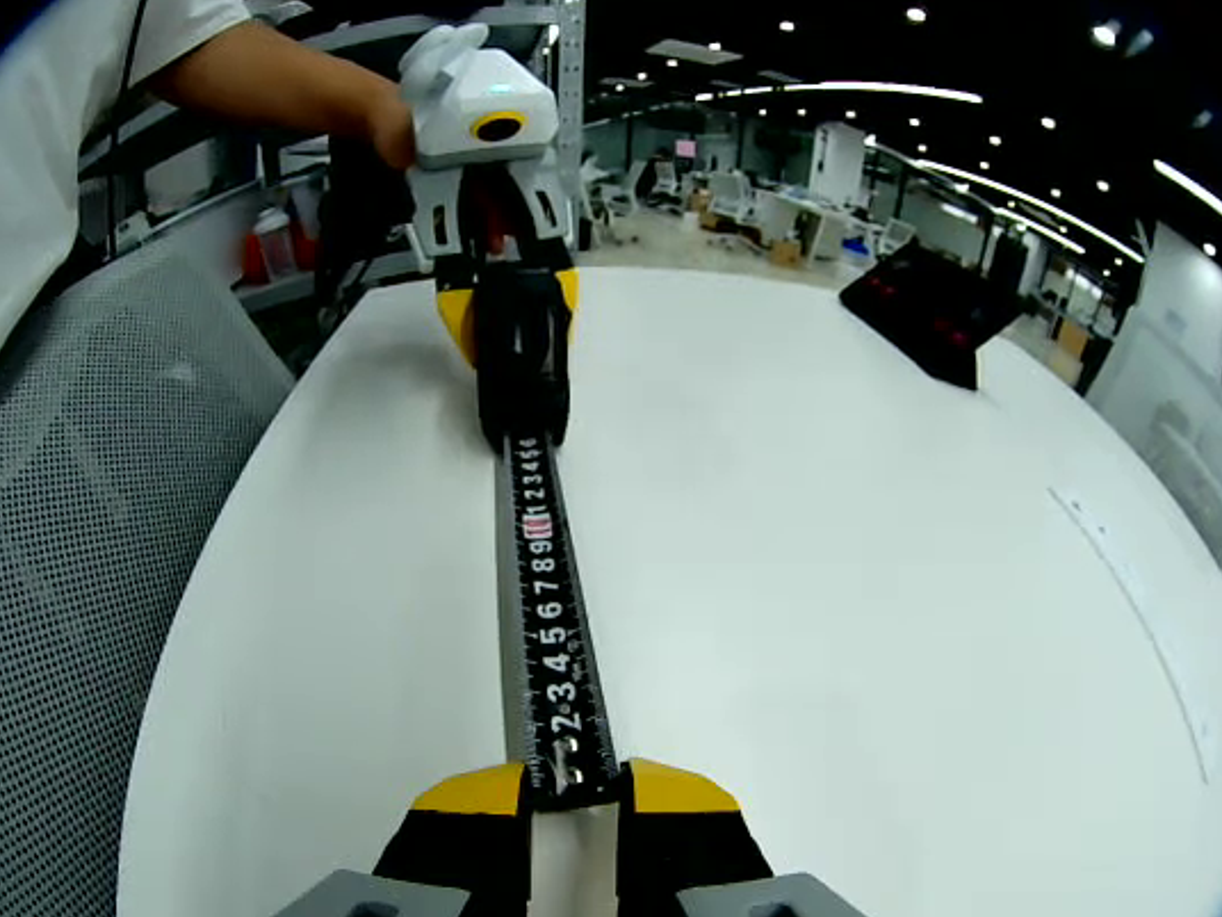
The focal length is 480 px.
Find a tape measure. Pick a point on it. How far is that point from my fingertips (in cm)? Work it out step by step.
Where the fingertips would meet: pixel (591, 743), depth ~ 12.5 cm
Tape measure: pixel (573, 765), depth ~ 11.6 cm
Ahead = object depth - fingertip depth = 11.6 - 12.5 = -0.9 cm
Right of the fingertips ~ -0.5 cm
Down from the fingertips ~ 0.2 cm
Distance = sqrt(ahead**2 + right**2 + down**2) = sqrt((-0.9)**2 + (-0.5)**2 + 0.2**2) = 1.0 cm
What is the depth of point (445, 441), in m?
0.248
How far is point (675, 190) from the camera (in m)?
3.921
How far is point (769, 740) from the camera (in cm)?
13.9
